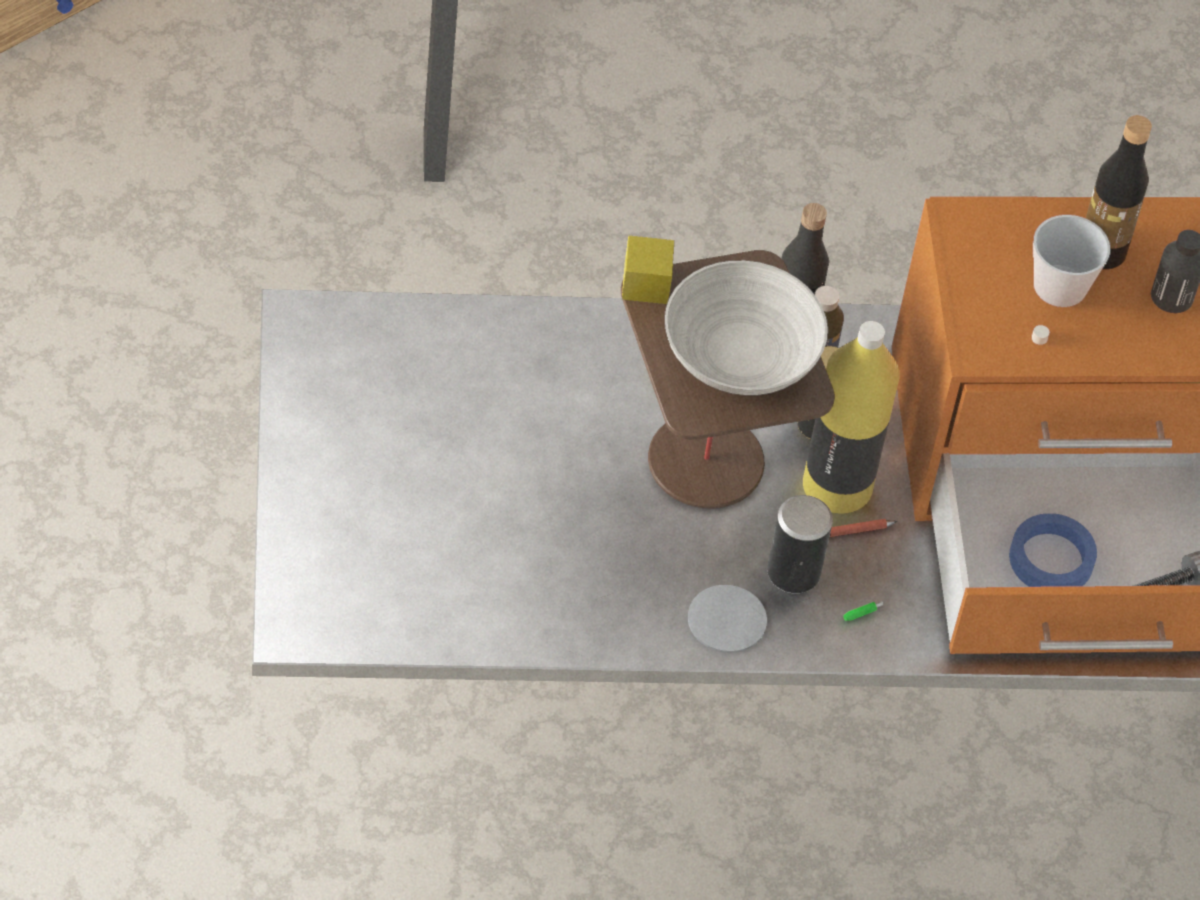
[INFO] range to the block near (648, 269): 460 centimeters
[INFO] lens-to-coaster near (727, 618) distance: 467 centimeters
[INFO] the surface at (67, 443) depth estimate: 584 centimeters
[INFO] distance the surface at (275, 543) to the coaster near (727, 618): 55 centimeters
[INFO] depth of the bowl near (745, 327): 462 centimeters
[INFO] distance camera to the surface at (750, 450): 482 centimeters
